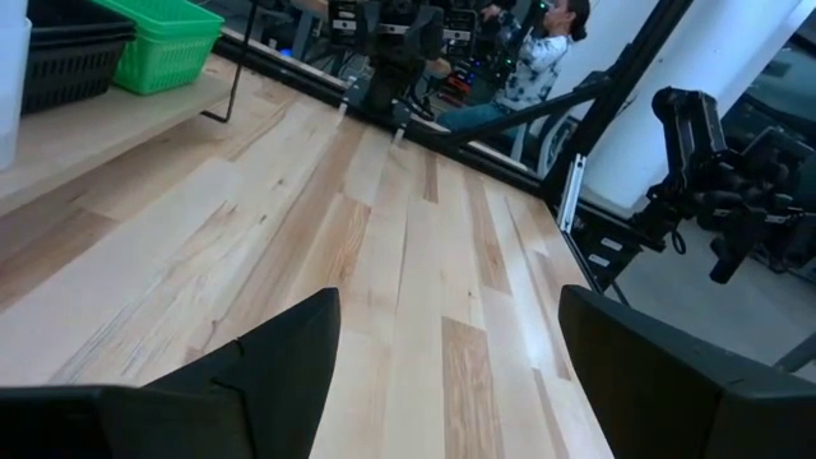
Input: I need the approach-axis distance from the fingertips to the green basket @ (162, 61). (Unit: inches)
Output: 11.7in
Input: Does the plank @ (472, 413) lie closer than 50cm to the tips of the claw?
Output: yes
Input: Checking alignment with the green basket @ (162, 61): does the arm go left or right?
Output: left
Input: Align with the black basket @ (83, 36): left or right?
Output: left
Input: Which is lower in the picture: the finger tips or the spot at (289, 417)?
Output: the spot at (289, 417)
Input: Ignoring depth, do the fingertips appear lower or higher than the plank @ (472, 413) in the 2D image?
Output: higher
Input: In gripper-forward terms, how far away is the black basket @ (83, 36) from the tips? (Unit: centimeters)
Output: 21.5cm
